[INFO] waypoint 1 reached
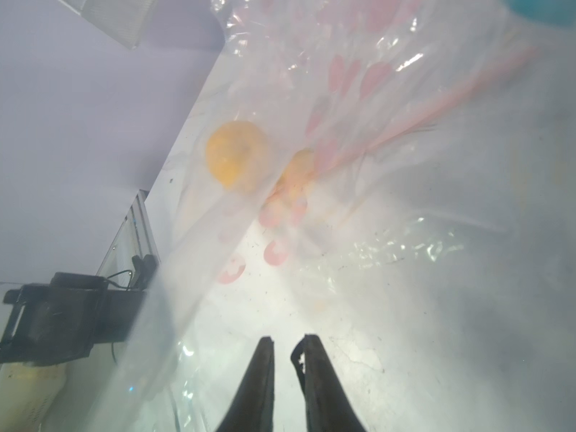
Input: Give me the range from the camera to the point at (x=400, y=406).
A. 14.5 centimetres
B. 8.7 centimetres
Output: A
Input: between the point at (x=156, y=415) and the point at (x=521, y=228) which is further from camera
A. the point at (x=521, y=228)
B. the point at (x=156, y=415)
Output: B
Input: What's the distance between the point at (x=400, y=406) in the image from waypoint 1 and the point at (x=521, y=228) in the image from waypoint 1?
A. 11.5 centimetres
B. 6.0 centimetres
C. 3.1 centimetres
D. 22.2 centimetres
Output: A
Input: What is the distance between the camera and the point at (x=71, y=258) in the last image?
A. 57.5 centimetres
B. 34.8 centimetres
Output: A
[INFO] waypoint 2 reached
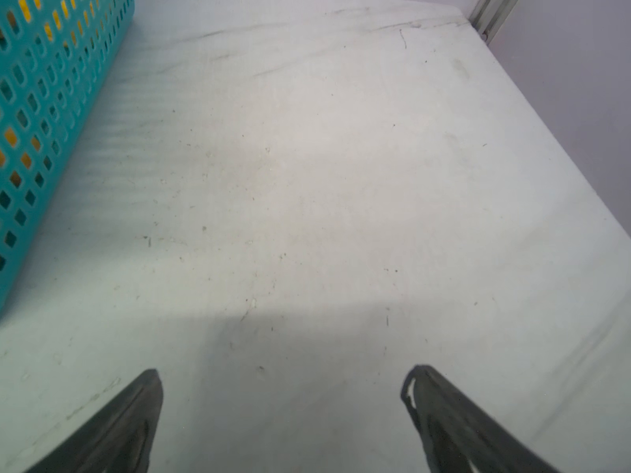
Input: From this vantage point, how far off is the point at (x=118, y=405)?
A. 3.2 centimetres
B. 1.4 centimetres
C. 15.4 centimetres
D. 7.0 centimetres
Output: D
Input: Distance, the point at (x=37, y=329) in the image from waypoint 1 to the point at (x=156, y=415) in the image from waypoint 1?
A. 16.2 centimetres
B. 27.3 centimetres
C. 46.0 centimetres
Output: A
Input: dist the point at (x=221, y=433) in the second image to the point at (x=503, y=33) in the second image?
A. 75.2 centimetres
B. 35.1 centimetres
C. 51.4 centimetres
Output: C
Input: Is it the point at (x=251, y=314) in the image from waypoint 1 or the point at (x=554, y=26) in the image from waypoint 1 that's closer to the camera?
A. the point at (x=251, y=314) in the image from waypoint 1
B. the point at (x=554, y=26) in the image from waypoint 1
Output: B
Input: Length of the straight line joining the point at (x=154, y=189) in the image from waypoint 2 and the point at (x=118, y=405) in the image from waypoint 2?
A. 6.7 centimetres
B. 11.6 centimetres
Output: B
